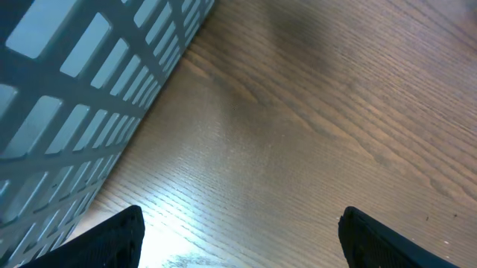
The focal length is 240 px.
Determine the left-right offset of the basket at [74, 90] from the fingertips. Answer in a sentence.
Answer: Taken left-right from the claw, the basket at [74, 90] is located 6.9 cm to the left.
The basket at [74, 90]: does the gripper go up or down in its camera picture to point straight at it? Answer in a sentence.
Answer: To line up on the basket at [74, 90], the camera view shows the gripper should go up.
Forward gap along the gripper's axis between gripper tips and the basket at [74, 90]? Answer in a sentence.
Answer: In the gripper's forward direction, the gap from the tips to the basket at [74, 90] measures 2.8 cm.
